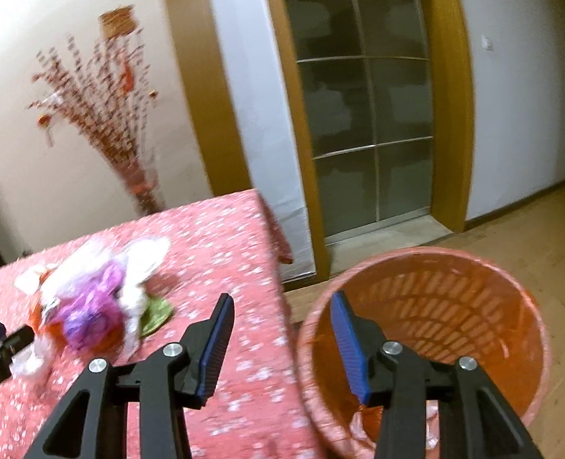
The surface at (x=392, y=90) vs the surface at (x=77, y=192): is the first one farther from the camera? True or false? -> true
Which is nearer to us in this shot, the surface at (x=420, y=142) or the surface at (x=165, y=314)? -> the surface at (x=165, y=314)
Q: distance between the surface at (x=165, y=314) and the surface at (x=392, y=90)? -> 164.2cm
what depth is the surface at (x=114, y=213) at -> 100.1cm
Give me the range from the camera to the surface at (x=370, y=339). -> 8.1cm
